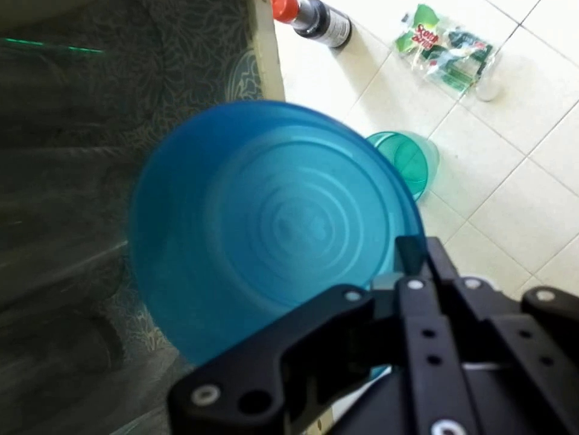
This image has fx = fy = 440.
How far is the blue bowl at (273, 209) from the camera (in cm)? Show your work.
Real size ≈ 11.4 cm
Edge pixels: (133, 270), (380, 155)
Size in pixels = sqrt((380 - 133)^2 + (270 - 155)^2) = 272 px
Depth = focal length * real size / size in pixels = 440 * 11.4 / 272 = 18.4 cm
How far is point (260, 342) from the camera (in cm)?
10.1
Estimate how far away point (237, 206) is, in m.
0.191
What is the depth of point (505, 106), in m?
0.536
